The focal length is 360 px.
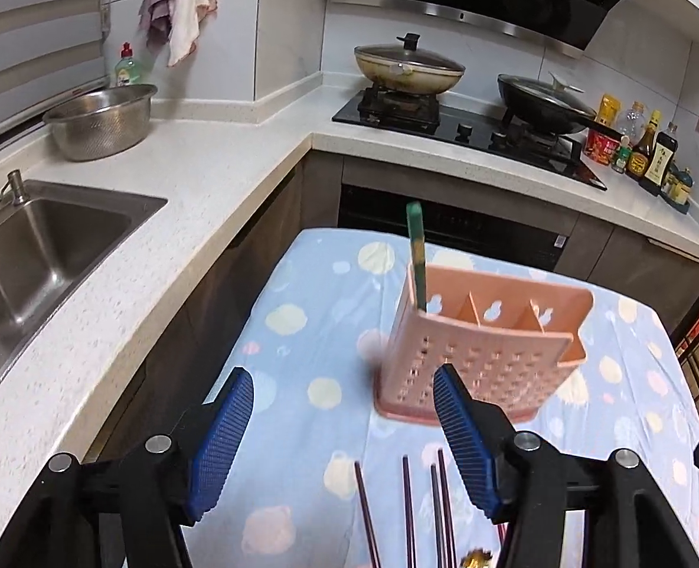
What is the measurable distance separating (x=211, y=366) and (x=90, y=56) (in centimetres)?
85.6

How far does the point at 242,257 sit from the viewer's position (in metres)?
0.565

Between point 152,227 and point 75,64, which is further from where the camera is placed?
point 75,64

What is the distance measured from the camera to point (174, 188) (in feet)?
1.664

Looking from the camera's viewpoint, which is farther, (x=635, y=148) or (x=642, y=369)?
(x=635, y=148)

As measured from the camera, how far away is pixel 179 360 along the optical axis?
0.426 meters

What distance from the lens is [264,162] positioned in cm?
60.5

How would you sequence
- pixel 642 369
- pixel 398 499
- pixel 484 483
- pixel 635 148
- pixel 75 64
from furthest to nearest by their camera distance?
pixel 635 148 → pixel 75 64 → pixel 642 369 → pixel 398 499 → pixel 484 483

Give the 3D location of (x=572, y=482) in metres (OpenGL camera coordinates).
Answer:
(0.052, -0.047, -0.064)

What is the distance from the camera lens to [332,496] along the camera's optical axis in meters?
0.270

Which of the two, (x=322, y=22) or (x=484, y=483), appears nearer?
(x=484, y=483)

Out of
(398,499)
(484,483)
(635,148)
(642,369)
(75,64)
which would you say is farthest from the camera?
(635,148)

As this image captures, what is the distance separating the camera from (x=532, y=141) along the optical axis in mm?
910

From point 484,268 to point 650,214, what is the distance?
713 mm

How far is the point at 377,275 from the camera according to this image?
49.0 cm

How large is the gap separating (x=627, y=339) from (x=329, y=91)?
3.621 ft

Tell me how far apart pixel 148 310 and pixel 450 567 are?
0.364 metres

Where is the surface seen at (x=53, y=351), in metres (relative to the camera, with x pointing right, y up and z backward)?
(-0.283, -0.067, -0.259)

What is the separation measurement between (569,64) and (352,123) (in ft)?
2.922

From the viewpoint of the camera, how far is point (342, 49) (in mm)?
1112

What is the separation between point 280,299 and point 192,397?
21.0 centimetres

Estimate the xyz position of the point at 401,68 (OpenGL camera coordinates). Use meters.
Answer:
(0.134, 0.539, -0.792)

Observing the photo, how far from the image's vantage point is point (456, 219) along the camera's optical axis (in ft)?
2.763
